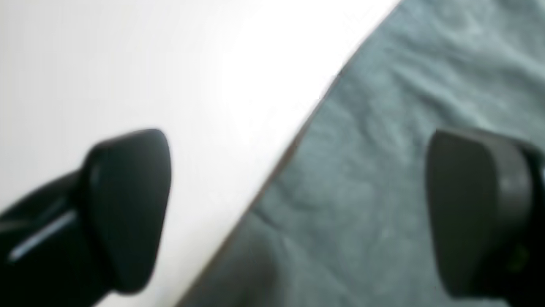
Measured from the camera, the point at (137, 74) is 16.2 centimetres away.
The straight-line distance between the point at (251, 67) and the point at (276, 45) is 1.5 centimetres.
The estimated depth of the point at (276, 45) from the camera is 17.7 centimetres.
